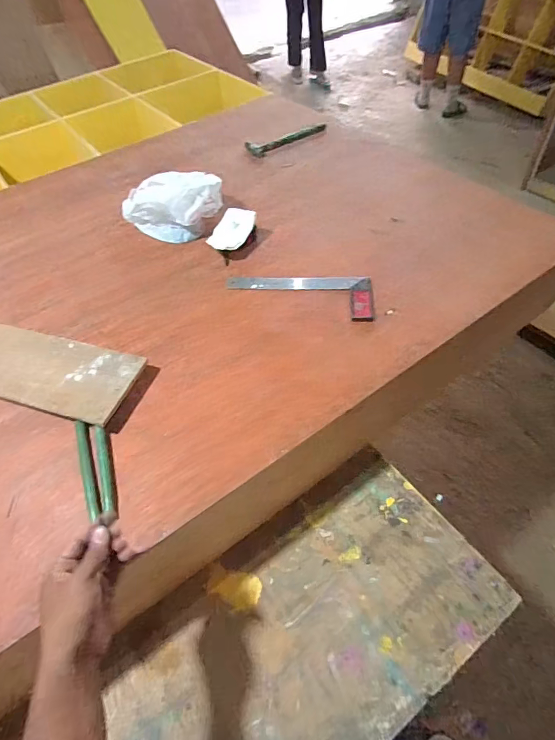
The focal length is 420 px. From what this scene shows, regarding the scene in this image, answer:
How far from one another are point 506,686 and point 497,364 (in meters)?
1.267

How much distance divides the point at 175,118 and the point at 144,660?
6.238 feet

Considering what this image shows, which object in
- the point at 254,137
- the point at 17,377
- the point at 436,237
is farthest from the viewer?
the point at 254,137

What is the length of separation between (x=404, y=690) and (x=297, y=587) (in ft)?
0.686

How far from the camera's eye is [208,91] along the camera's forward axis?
179.3 centimetres

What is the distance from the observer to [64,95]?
1.837 metres

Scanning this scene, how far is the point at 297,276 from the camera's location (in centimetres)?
90.7

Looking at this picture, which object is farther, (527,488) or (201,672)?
(527,488)

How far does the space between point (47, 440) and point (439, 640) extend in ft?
2.320

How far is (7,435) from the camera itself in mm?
698

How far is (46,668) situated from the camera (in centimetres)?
40.7

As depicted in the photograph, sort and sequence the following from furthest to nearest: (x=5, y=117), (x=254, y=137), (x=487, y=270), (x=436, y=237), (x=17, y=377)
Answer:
(x=5, y=117)
(x=254, y=137)
(x=436, y=237)
(x=487, y=270)
(x=17, y=377)

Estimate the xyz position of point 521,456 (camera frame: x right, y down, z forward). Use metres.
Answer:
(1.033, 0.366, 1.772)

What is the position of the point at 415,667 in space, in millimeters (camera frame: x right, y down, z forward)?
(211, 454, 641)

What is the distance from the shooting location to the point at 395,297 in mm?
856

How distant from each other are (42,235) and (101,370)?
634 millimetres

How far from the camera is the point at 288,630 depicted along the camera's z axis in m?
0.677

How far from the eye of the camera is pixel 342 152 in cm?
131.6

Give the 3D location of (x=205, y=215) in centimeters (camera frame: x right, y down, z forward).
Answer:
(-17.6, -37.8, 102.6)

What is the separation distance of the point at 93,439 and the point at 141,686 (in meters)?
0.392

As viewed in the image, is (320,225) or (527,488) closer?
(320,225)

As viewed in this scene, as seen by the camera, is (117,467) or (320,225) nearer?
(117,467)

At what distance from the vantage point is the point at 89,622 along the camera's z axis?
42.7 cm
